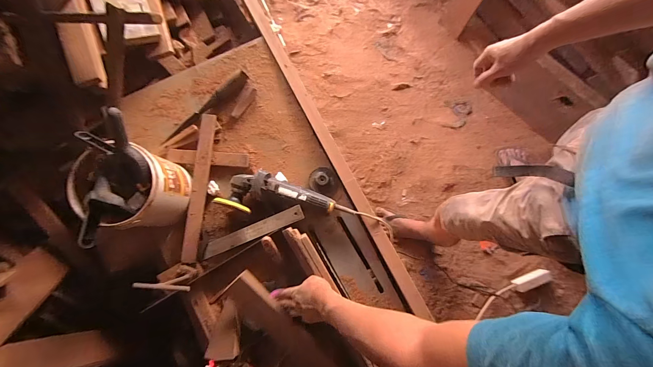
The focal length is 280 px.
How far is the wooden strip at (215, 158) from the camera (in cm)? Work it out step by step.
Endpoints: (166, 155), (249, 161)
True size ≈ 22.7 cm
Size in pixels = √((249 − 166)² + (161 − 155)²) = 83 px
Distance = focal length × true size ÷ size in pixels = 280 × 22.7 ÷ 83 = 76.6 cm
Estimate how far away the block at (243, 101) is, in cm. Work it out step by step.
Endpoints: (253, 86), (233, 118)
True size ≈ 10.7 cm
Size in pixels = √((253 − 233)² + (118 − 86)²) = 38 px
Distance = focal length × true size ÷ size in pixels = 280 × 10.7 ÷ 38 = 78.8 cm
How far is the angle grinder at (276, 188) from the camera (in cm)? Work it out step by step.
Endpoints: (229, 197), (336, 203)
True size ≈ 27.3 cm
Size in pixels = √((336 − 229)² + (203 − 197)²) = 107 px
Distance = focal length × true size ÷ size in pixels = 280 × 27.3 ÷ 107 = 71.4 cm
